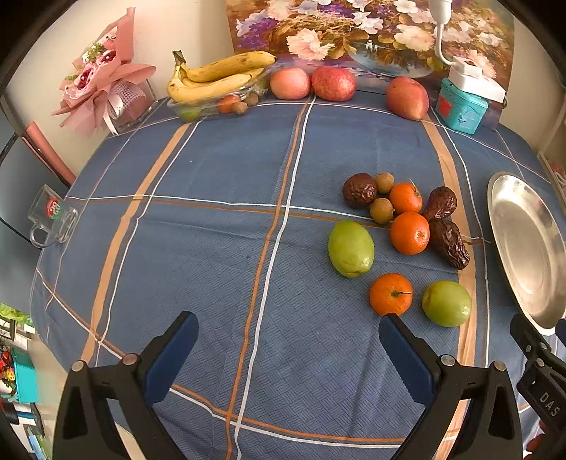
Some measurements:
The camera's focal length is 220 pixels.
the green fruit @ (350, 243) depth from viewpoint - 16.2cm
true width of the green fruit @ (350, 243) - 3.7cm
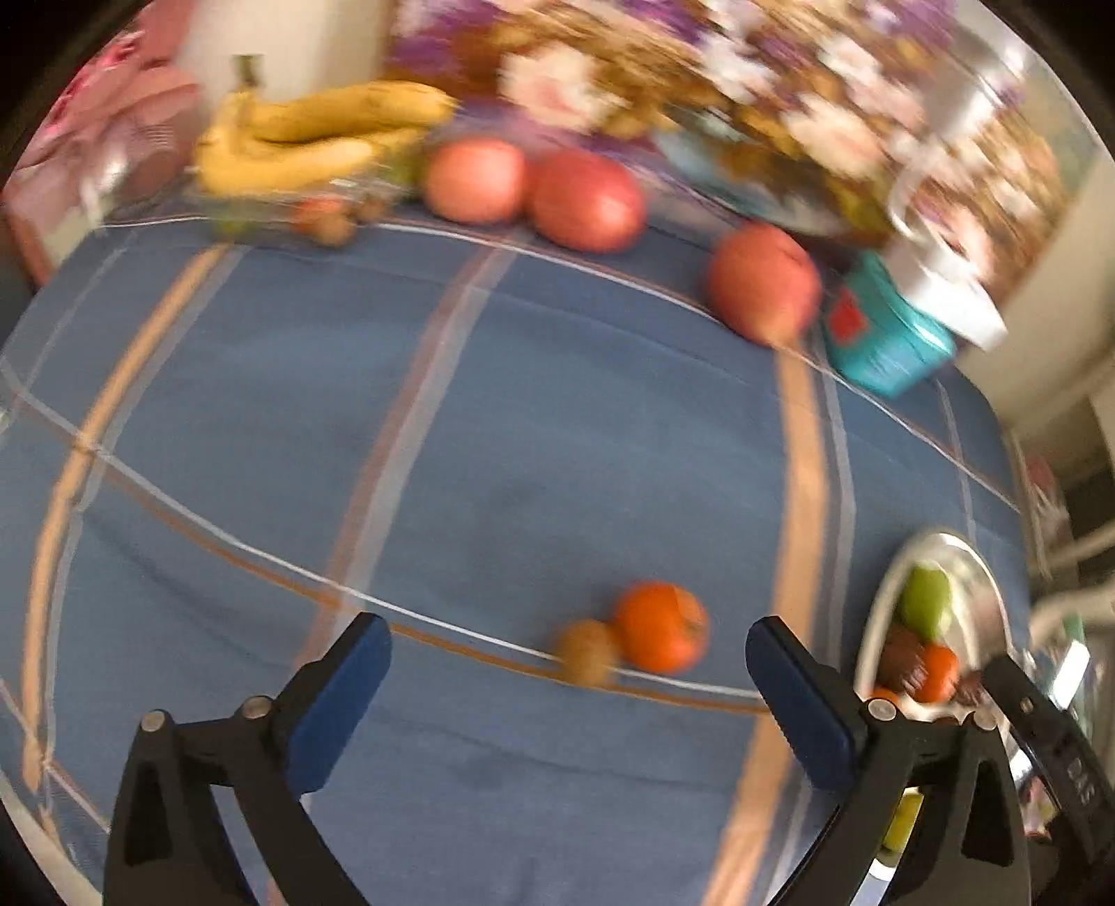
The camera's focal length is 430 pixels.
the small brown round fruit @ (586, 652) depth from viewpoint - 14.4cm
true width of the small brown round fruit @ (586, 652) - 2.2cm
